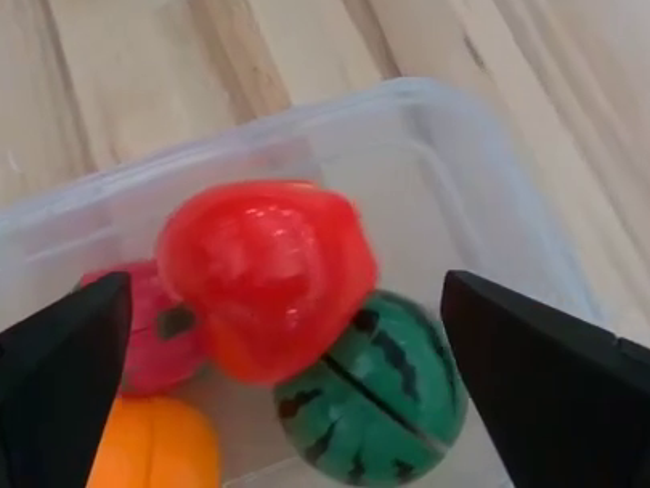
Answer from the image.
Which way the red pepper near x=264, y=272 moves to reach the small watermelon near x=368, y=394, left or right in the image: right.
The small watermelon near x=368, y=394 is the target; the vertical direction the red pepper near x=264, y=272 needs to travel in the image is down.
